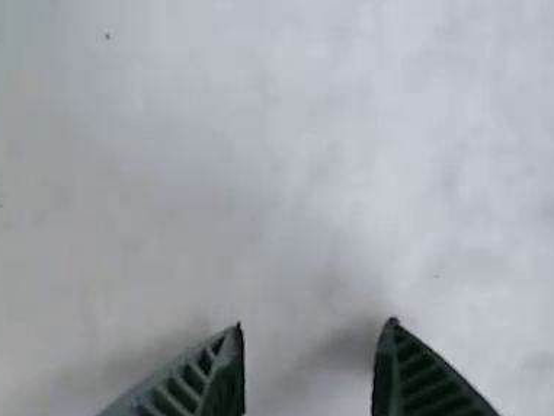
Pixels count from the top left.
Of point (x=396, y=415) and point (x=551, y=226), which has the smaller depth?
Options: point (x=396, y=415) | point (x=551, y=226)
point (x=396, y=415)
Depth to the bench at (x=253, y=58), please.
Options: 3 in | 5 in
5 in
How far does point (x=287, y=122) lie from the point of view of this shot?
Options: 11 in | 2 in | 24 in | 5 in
5 in
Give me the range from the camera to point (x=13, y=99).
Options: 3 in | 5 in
5 in
